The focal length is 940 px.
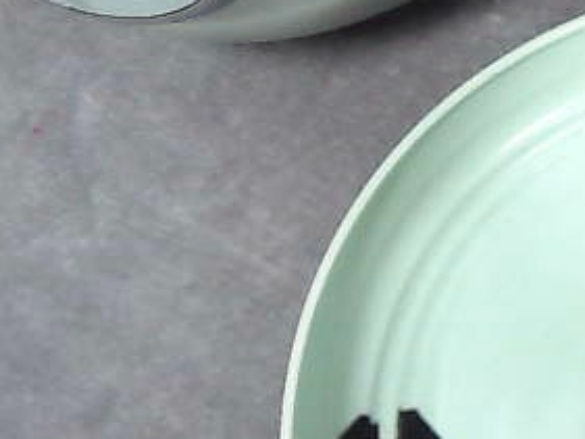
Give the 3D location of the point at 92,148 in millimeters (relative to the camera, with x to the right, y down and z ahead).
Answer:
(-68, -24, 329)

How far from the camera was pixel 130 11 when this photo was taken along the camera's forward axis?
259 millimetres

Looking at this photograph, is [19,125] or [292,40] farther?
[19,125]

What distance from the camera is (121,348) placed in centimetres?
29.2

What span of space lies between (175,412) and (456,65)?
129mm

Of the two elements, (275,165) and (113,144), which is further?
(113,144)

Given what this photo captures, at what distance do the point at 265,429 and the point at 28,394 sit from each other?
3.38 inches

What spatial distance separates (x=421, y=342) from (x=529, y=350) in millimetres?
28

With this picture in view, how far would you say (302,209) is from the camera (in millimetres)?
280

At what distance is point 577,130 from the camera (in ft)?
0.773

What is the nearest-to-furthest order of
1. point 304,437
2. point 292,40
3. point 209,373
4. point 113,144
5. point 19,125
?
1. point 304,437
2. point 209,373
3. point 292,40
4. point 113,144
5. point 19,125

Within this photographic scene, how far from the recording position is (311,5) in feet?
0.840

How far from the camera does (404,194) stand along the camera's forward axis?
24.0 centimetres

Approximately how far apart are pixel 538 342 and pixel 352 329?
1.82 inches

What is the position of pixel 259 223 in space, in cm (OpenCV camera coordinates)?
(-1.0, 0.1, 28.5)

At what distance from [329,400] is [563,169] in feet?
0.273

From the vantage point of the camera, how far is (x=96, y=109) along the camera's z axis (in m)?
0.336

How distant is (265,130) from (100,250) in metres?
0.066

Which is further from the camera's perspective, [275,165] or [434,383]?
[275,165]

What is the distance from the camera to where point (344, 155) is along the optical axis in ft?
0.919

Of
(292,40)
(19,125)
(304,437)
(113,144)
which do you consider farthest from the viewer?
(19,125)

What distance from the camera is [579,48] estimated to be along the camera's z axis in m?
0.228

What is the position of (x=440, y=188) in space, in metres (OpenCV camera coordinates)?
(0.038, -0.008, 0.242)
